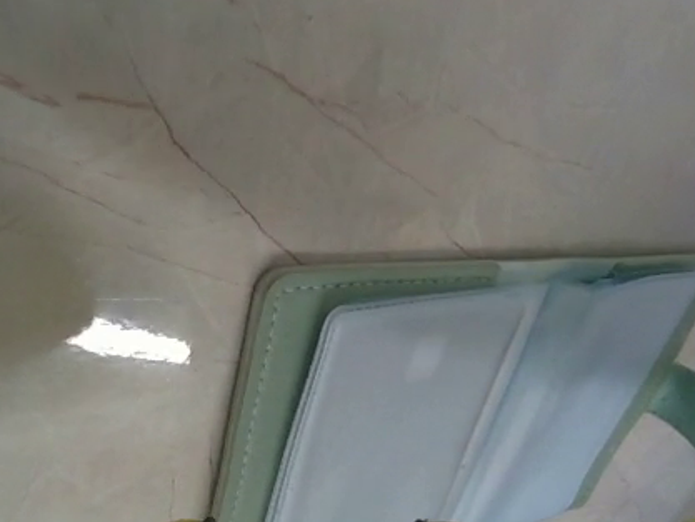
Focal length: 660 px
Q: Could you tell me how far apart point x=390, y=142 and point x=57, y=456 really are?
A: 7.9 cm
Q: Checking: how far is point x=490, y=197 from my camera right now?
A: 13.7 cm
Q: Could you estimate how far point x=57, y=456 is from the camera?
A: 10.7 cm
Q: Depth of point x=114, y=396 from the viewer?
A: 10.8 cm
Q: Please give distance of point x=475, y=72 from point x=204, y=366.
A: 7.1 cm
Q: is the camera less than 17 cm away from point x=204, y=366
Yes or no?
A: yes
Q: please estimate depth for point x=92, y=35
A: 8.0 cm
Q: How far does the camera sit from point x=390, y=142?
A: 11.5 cm
